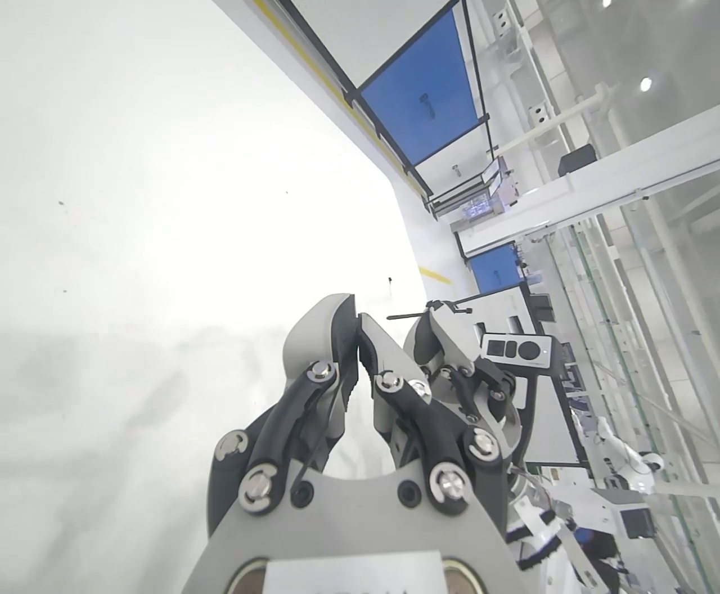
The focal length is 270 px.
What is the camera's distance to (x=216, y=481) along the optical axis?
0.213 ft

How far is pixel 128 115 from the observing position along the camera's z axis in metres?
0.180

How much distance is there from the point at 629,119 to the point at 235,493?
4637mm

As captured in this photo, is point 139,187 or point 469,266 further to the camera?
point 469,266

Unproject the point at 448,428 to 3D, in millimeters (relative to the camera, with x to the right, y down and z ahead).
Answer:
(28, 33, 74)

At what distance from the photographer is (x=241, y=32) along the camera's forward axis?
320 millimetres

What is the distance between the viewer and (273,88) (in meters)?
0.344

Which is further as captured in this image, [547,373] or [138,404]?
[547,373]

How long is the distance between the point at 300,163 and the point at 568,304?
482.0cm

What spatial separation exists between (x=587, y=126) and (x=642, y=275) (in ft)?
6.716

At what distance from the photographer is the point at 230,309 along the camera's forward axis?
0.211 meters

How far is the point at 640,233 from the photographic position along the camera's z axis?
9.964ft

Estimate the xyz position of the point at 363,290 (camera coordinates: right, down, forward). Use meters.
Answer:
(0.020, -0.032, 0.410)

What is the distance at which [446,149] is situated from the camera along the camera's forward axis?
306.0 centimetres

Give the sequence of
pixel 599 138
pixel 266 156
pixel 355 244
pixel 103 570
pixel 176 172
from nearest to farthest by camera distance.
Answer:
1. pixel 103 570
2. pixel 176 172
3. pixel 266 156
4. pixel 355 244
5. pixel 599 138

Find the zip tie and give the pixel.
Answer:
(410, 314)

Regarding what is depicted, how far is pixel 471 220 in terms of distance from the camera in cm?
365.4

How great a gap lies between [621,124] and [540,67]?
1192 mm
